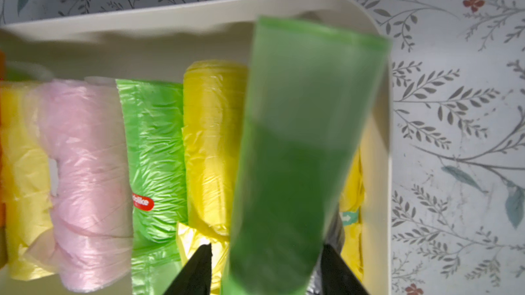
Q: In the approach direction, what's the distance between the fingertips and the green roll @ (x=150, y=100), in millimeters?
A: 65 millimeters
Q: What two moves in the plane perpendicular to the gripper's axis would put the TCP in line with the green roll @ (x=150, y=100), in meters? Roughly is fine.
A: 0.07 meters to the left / 0.04 meters up
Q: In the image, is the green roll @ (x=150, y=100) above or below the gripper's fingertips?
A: above
